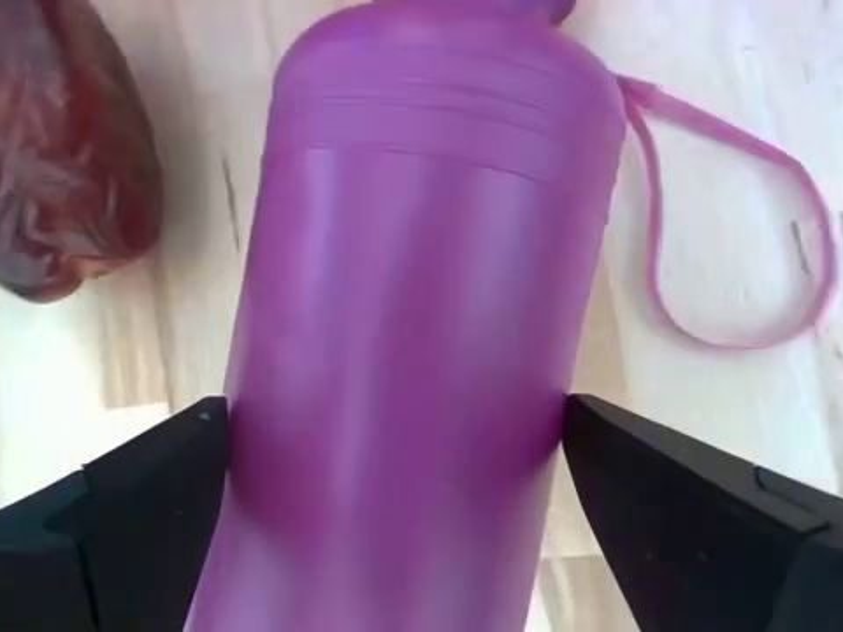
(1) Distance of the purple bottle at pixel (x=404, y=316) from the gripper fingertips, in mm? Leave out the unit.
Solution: 29
